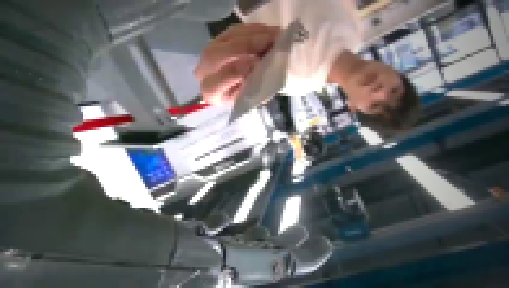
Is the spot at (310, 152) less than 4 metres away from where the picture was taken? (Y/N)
Y
